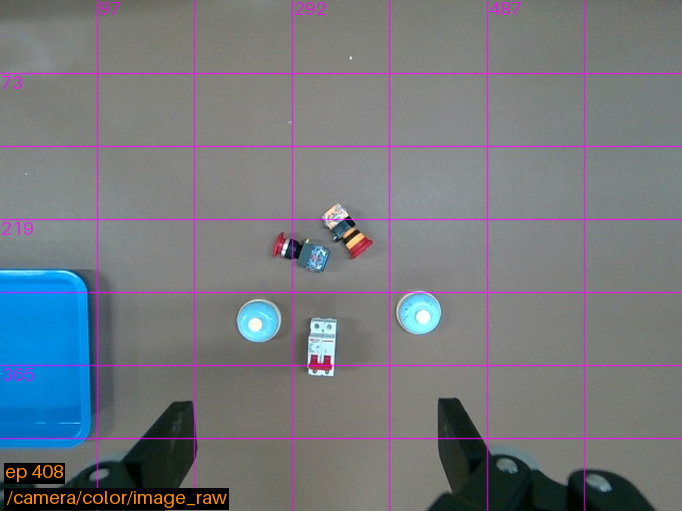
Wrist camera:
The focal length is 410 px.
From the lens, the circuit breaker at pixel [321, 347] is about 55.3 centimetres away.
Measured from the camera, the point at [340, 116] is 60.1 centimetres away.
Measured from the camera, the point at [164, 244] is 61.5 centimetres away.
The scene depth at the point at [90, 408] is 59.9 centimetres.
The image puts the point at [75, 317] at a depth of 61.8 centimetres.
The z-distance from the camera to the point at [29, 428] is 62.4 centimetres.
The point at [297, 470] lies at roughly 62.8 centimetres from the camera.
